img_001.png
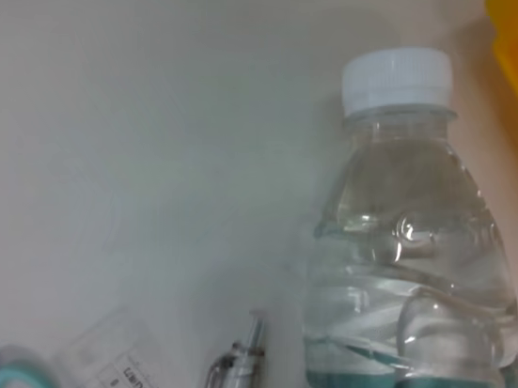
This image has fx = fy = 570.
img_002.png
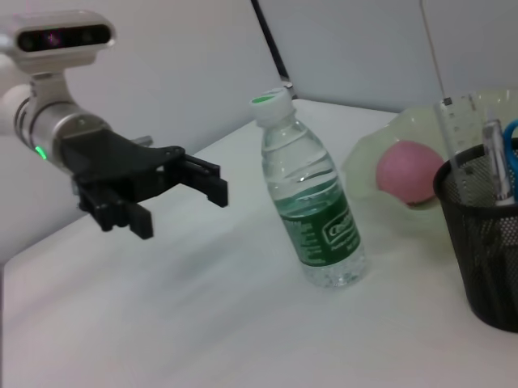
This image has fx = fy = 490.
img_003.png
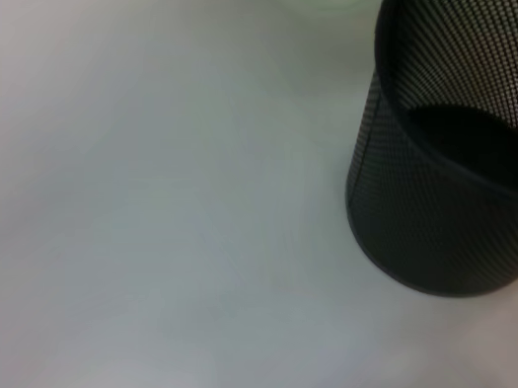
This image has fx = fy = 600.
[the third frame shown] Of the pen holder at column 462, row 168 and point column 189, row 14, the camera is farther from point column 189, row 14.
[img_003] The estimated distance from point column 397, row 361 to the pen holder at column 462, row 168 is 0.103 m.
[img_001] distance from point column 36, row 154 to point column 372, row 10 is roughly 0.127 m
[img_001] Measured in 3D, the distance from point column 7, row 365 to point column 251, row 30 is 0.136 m.
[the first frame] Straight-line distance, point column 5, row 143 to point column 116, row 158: 0.035 m.
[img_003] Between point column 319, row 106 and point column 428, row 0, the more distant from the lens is point column 319, row 106.
